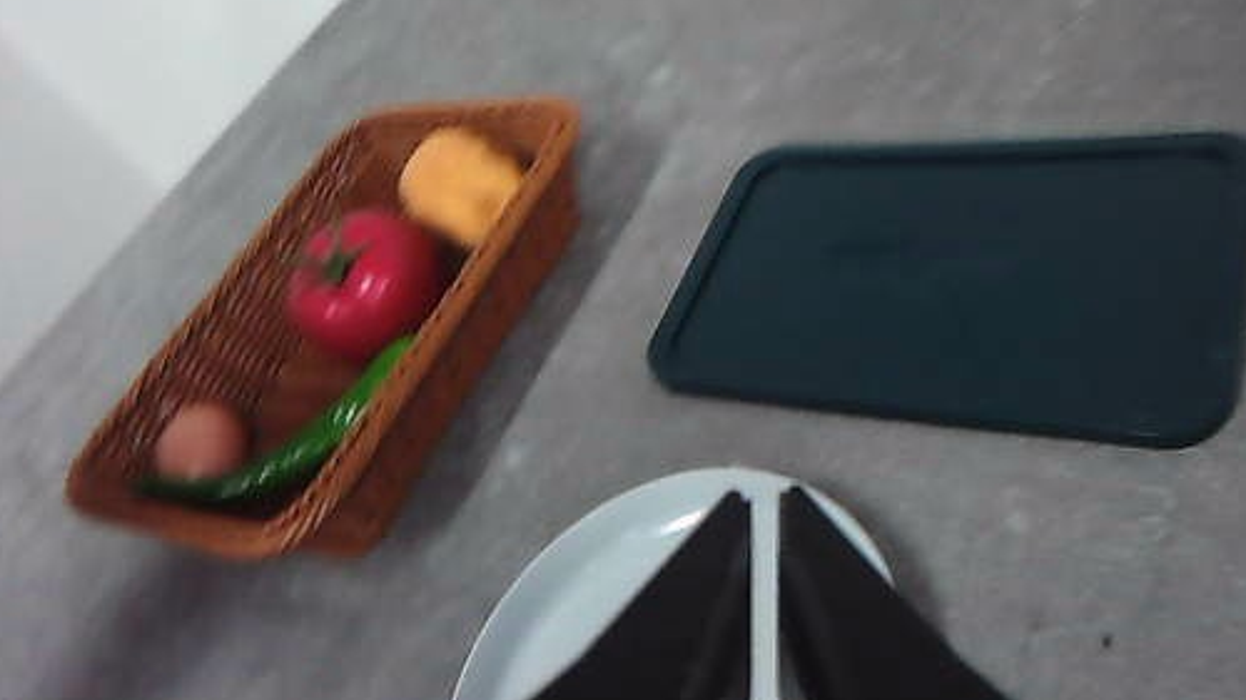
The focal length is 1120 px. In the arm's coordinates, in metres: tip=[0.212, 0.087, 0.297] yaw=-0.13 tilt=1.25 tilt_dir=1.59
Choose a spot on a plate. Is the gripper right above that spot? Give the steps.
Plate: pixel (581, 581)
Going straight down, the gripper lands: below the image
Gap right in the image ~ -0.197 m
Gap up in the image ~ 0.194 m
Image right, in the arm's axes = (cos(yaw), sin(yaw)) = (cos(-0.13), sin(-0.13)) = (0.992, -0.130)
Image up, in the arm's axes = (-sin(yaw), cos(yaw)) = (0.130, 0.992)
Move = gap right * image right + gap up * image up = -0.197 * (0.992, -0.130) + 0.194 * (0.130, 0.992) = (-0.170, 0.218) m
Goal = tip + move = (0.212, 0.087) + (-0.170, 0.218) = (0.042, 0.305) m
Distance to move = sqrt((-0.170)**2 + 0.218**2) = 0.276 m
Lined up (within 0.02 m)? 0.276 >= 0.02, so no
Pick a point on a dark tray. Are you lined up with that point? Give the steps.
Dark tray: pixel (993, 285)
Going straight down, the gripper lands: below the image
Gap right in the image ~ -0.002 m
Gap up in the image ~ 0.292 m
Image right, in the arm's axes = (cos(yaw), sin(yaw)) = (cos(-0.13), sin(-0.13)) = (0.992, -0.130)
Image up, in the arm's axes = (-sin(yaw), cos(yaw)) = (0.130, 0.992)
Move = gap right * image right + gap up * image up = -0.002 * (0.992, -0.130) + 0.292 * (0.130, 0.992) = (0.036, 0.290) m
Goal = tip + move = (0.212, 0.087) + (0.036, 0.290) = (0.248, 0.377) m
Distance to move = sqrt(0.036**2 + 0.290**2) = 0.292 m
Lined up (within 0.02 m)? 0.292 >= 0.02, so no
